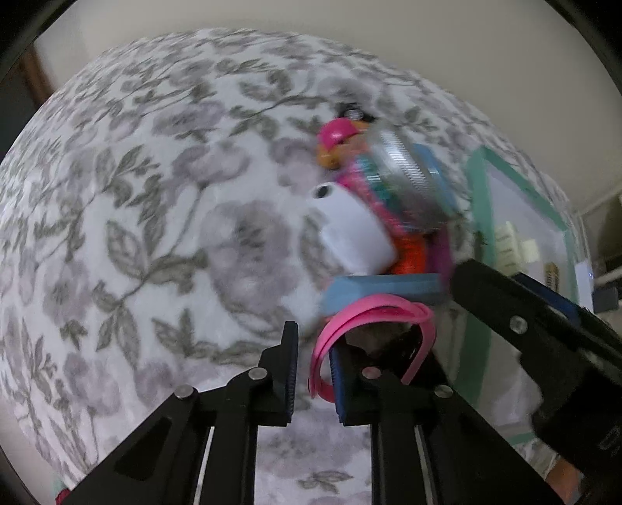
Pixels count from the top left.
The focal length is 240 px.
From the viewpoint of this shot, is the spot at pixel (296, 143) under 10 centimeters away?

no

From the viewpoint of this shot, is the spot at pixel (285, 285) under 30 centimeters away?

yes

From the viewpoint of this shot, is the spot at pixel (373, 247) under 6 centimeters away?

no

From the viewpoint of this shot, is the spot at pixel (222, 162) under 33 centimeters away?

yes

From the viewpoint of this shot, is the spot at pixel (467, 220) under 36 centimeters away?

yes

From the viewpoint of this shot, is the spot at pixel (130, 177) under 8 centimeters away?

no

